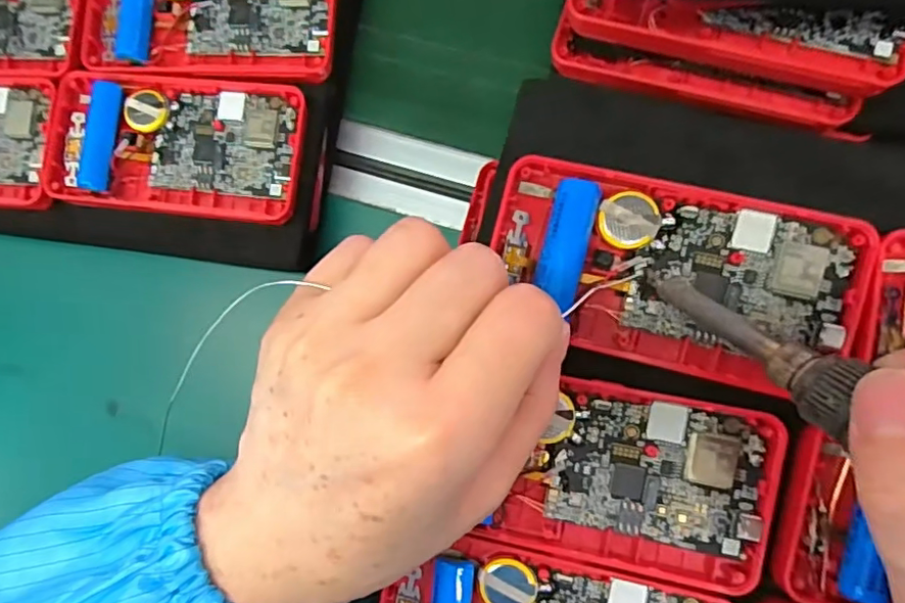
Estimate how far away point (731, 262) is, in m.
0.196
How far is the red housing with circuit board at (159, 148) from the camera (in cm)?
27.1
